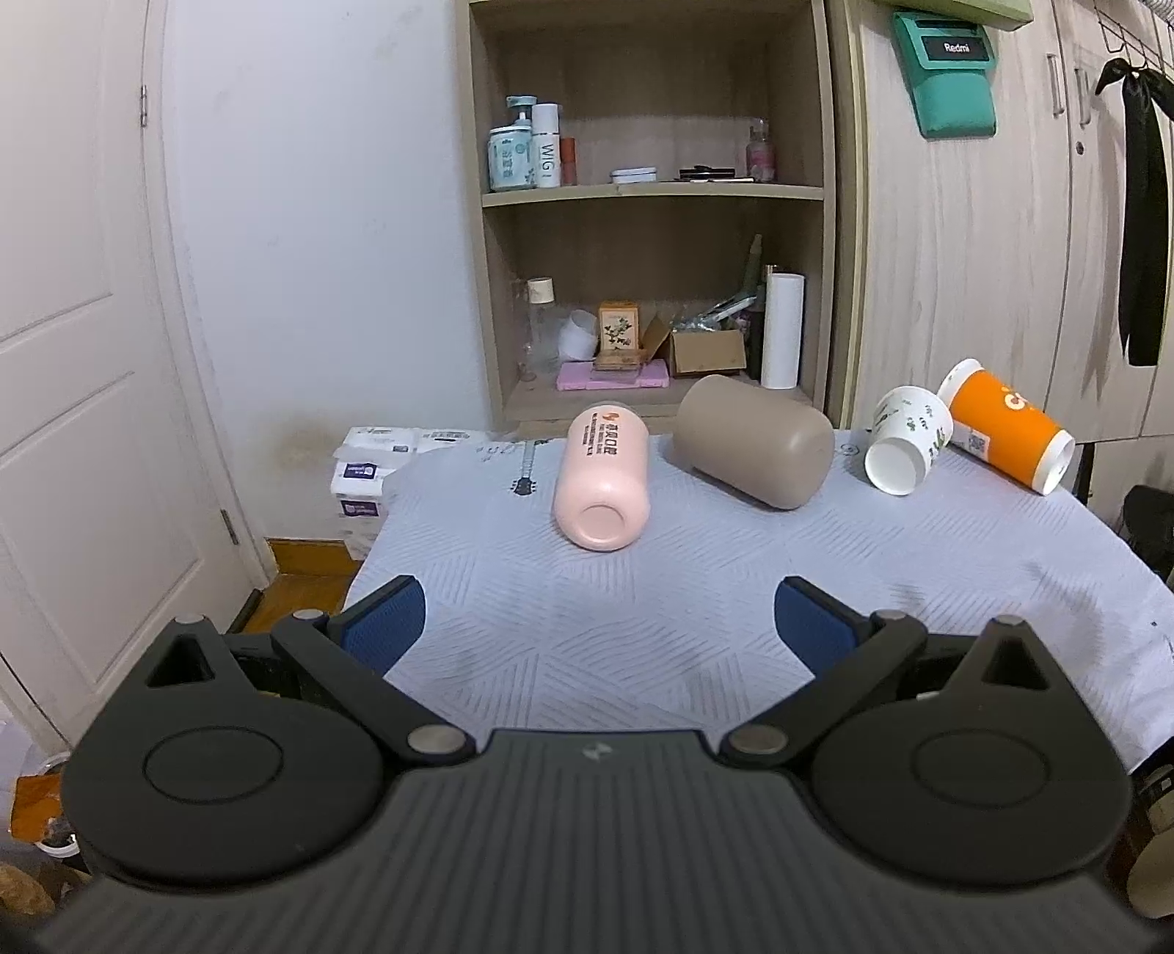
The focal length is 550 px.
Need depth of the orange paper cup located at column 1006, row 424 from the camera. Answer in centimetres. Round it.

38 centimetres

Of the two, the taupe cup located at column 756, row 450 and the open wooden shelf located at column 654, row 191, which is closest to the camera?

the taupe cup

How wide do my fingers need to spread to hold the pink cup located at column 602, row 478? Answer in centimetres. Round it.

6 centimetres

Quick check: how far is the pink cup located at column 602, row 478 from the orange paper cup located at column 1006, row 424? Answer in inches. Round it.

14 inches

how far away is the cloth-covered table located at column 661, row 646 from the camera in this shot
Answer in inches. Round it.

11 inches

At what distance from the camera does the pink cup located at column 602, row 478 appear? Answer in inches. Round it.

13 inches

